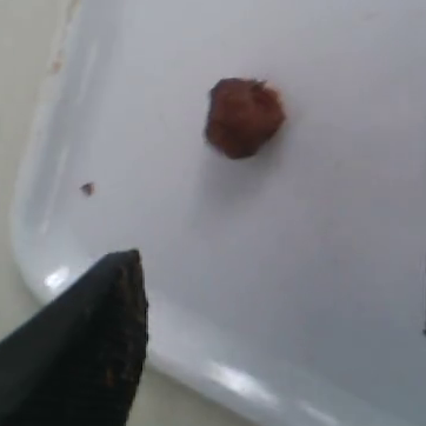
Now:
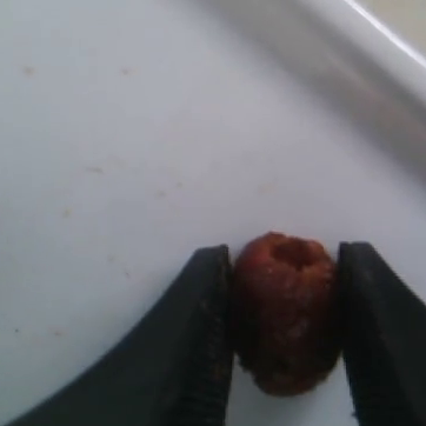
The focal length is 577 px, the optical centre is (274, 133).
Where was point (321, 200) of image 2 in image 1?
out of view
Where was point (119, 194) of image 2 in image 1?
[386, 29]
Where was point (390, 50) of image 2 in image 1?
out of view
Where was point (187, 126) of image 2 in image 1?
out of view
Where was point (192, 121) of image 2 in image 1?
out of view
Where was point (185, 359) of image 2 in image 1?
on the gripper
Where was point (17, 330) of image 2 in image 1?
[338, 161]
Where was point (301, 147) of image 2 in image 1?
out of view
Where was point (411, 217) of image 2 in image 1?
out of view
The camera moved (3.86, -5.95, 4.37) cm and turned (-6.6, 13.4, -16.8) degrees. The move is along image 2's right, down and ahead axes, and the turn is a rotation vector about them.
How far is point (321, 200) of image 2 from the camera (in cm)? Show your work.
Match in image 1: out of view, so can't triangulate
Estimated depth ≈ 12.6 cm
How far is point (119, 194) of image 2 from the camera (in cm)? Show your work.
Match in image 1: (386, 29)
Lens distortion: small
Without the rotation = (386, 29) rotated by (6.6, -13.4, 16.8) degrees = (287, -20)
Parallax in y = -20 - 194 = -214 px
Pixels from centre = -20 - 133 = -153 px
Depth = (focal length × move down - pixels from centre × move ahead) / parallax = (577 × (-5.95) - (-153) × 4.37) / (-214) = (-3433.15 - (-668.61)) / (-214) = -2764.54 / (-214) = 12.9 cm
